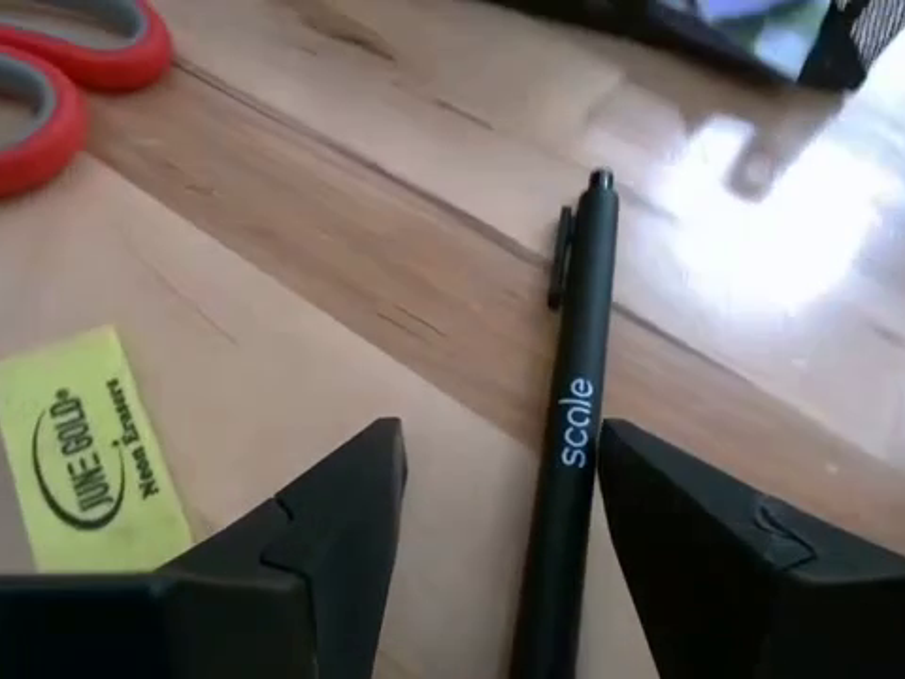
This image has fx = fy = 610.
(1) Which sits closer to the frame's right border: the black pen at column 543, row 638 or the small yellow eraser at column 104, row 517?
Solution: The black pen
(2) From the camera's view, the space between the black pen at column 543, row 638 and the small yellow eraser at column 104, row 517 lies on which side of the small yellow eraser at column 104, row 517, right or left?
Solution: Right
(3) Sweeping upward from the bottom border of the picture, would the black pen at column 543, row 638 be reached after the small yellow eraser at column 104, row 517?
Solution: No
